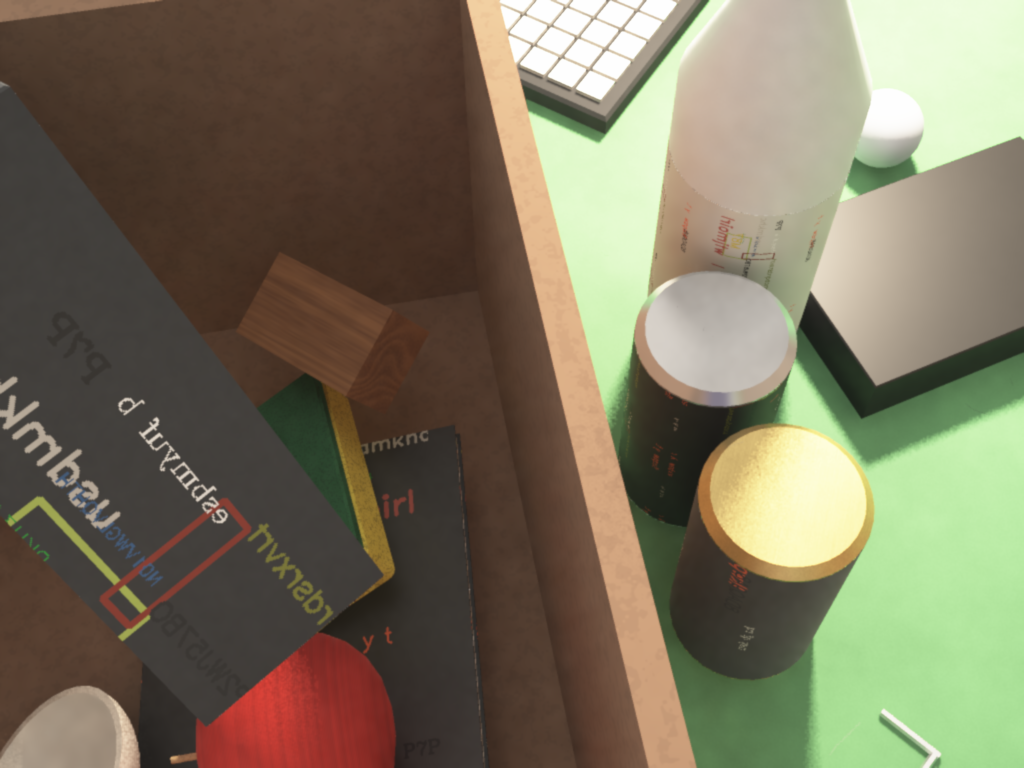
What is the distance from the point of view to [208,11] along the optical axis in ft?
1.57

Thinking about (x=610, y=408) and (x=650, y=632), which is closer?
(x=650, y=632)

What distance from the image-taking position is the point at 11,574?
1.914ft

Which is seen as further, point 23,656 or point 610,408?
point 610,408

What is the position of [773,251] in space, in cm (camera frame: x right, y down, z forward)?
(10.9, -5.5, 52.2)

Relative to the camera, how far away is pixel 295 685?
43.8cm

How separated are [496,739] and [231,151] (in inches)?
11.01

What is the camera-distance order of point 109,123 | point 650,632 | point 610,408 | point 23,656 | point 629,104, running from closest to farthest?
point 650,632 → point 109,123 → point 23,656 → point 610,408 → point 629,104

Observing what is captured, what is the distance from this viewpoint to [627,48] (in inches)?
28.99

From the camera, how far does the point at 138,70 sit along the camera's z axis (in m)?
0.50

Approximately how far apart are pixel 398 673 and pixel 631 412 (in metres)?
0.15

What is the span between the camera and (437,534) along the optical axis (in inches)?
21.23

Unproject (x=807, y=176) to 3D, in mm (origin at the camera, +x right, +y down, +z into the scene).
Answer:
(114, -80, 483)

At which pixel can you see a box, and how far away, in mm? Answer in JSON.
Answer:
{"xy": [923, 280], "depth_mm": 630}

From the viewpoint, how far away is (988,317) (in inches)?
24.31

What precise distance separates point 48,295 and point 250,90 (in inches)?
9.76

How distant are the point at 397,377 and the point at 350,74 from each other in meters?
0.13

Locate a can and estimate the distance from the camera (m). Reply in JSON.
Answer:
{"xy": [767, 548], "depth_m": 0.457}

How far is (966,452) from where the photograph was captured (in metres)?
0.61
